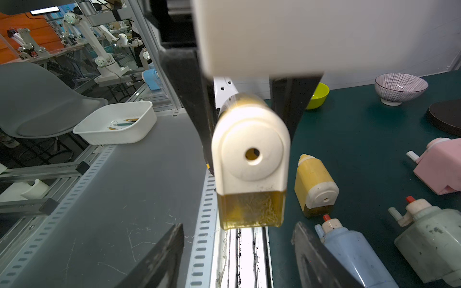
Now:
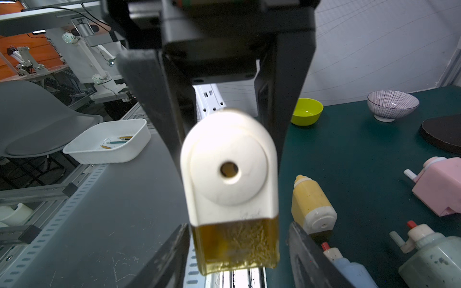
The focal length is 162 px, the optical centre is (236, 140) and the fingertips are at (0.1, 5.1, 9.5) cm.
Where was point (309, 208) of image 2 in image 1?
[312, 183]
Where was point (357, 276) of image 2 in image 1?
[355, 241]
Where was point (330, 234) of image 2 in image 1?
[331, 208]
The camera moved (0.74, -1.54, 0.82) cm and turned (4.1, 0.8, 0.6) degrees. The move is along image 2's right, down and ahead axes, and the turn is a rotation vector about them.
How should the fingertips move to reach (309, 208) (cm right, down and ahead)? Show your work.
Match in image 1: (312, 183)
Lens distortion: small, but non-square pixels can throw off triangulation
Depth by eye ≈ 25.1 cm
Right of the camera ≈ 11.2 cm
Down from the camera ≈ 9.8 cm
From the fingertips = (right, down, depth) − fingertips = (11.2, 9.8, 25.1) − (0.1, 5.1, 9.5) = (11.1, 4.7, 15.6) cm
Would closing now pinch that exact spot? no
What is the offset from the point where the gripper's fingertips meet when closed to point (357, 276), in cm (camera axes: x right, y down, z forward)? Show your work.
Match in image 1: (355, 241)
Lens distortion: small, but non-square pixels can throw off triangulation
Depth by eye ≈ 17.9 cm
Right of the camera ≈ 13.4 cm
Down from the camera ≈ 14.1 cm
From the fingertips = (right, down, depth) − fingertips = (13.4, 14.1, 17.9) − (0.1, 5.1, 9.5) = (13.3, 9.0, 8.4) cm
Would closing now pinch that exact spot? no
